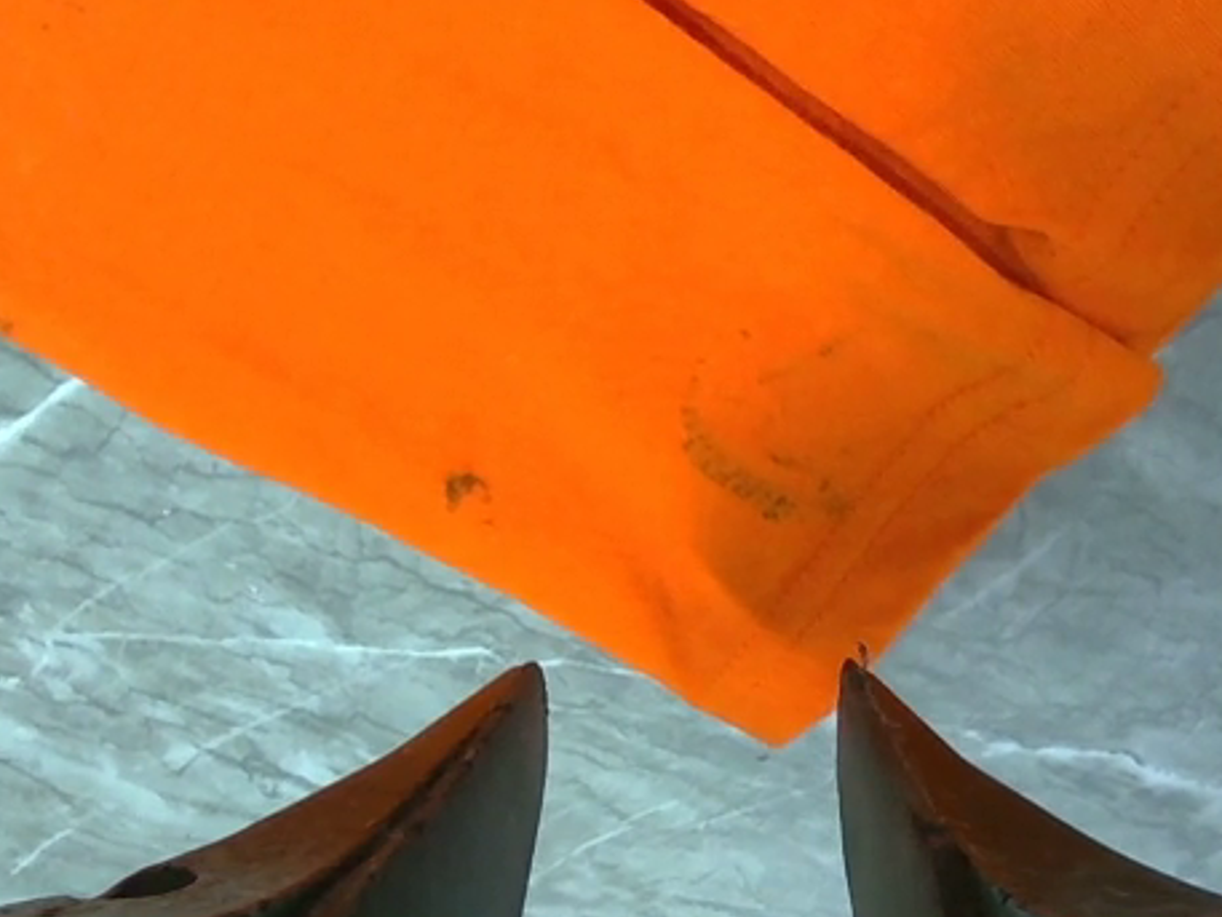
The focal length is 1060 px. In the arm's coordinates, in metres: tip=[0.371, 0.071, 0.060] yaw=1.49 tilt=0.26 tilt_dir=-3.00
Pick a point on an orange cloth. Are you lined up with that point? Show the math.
Orange cloth: pixel (677, 284)
Going straight down, the gripper lands at: (710, 531)
Offset right in the picture ≈ -0.004 m
Offset up in the picture ≈ 0.044 m
Picture right, in the arm's axes = (cos(yaw), sin(yaw)) = (cos(1.49), sin(1.49)) = (0.081, 0.997)
Picture up, in the arm's axes = (-sin(yaw), cos(yaw)) = (-0.997, 0.081)
Move = offset right × picture right + offset up × picture up = -0.004 × (0.081, 0.997) + 0.044 × (-0.997, 0.081) = (-0.044, 0.000) m
New position = tip + move = (0.371, 0.071) + (-0.044, 0.000) = (0.327, 0.071) m
Length of the move = √((-0.044)² + 0.000²) = 0.044 m
Lined up (within 0.02 m)? 0.044 ≥ 0.02, so no
